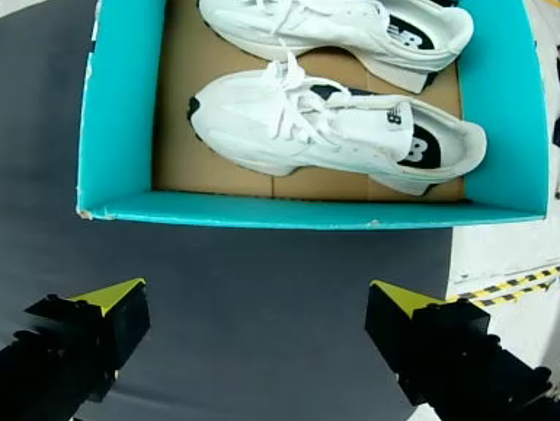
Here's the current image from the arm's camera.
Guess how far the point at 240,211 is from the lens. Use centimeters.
The depth is 22.4 cm.
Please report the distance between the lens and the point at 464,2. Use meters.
Estimated at 0.283 m.
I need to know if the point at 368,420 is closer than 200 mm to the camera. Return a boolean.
false
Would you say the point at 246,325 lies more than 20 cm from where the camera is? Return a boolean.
true
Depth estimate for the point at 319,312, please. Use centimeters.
Around 37.0 cm.
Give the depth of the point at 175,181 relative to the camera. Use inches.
Somewhere near 13.1 in.
